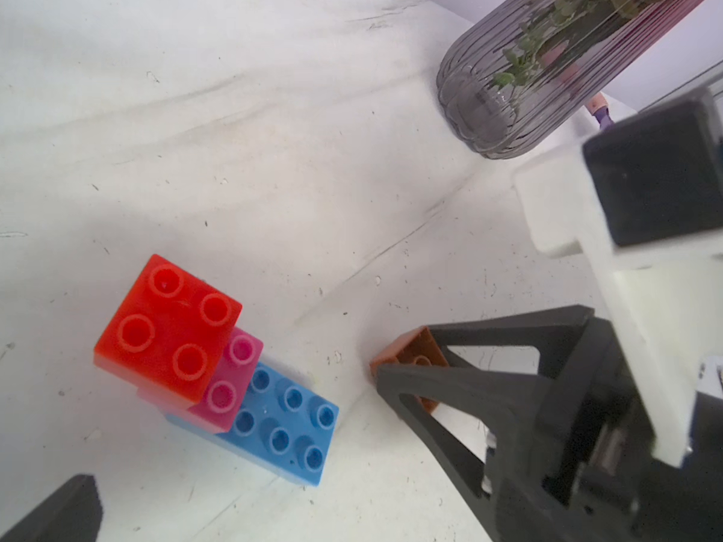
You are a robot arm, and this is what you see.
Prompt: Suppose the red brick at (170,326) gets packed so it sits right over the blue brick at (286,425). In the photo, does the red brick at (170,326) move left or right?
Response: right

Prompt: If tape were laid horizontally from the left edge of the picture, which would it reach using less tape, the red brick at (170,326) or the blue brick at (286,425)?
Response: the red brick

